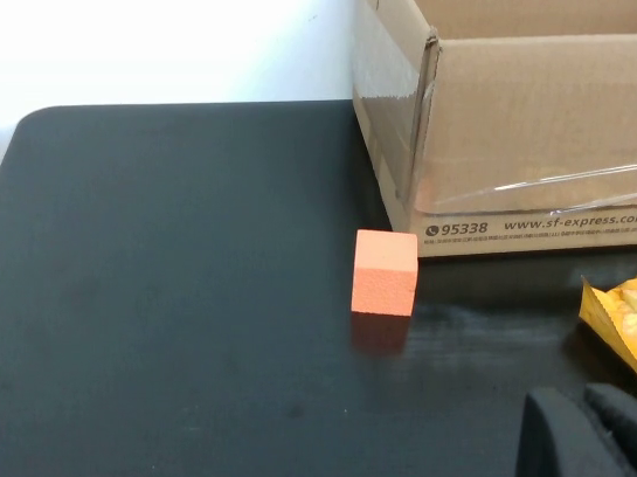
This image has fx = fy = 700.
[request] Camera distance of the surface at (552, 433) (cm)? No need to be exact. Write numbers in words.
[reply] Nine centimetres.
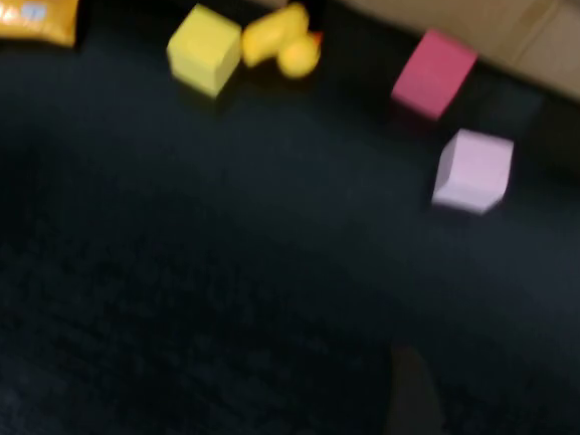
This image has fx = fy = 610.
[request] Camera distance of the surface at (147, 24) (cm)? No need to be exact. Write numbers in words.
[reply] Forty-five centimetres.
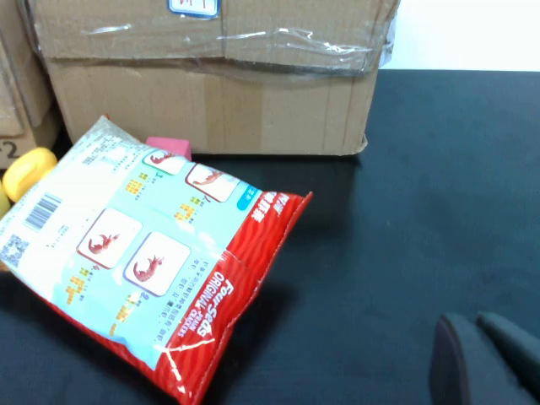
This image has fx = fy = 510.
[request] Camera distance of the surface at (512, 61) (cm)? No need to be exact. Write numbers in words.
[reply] Sixty-six centimetres.
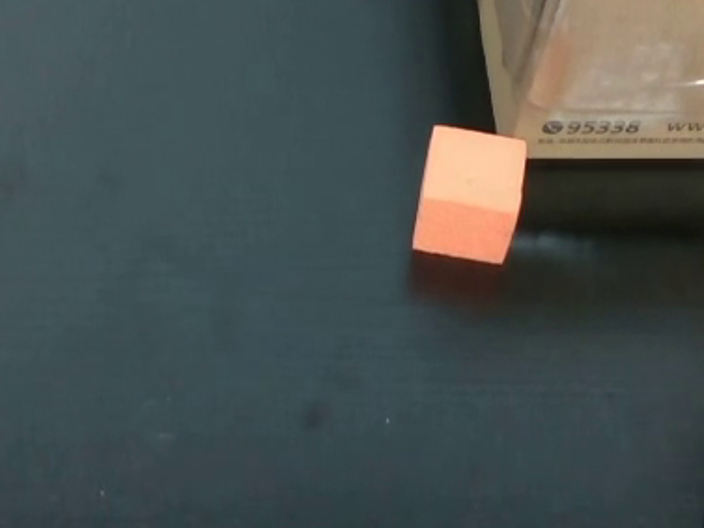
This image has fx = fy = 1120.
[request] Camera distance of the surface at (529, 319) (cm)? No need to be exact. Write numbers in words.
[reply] Forty-three centimetres.
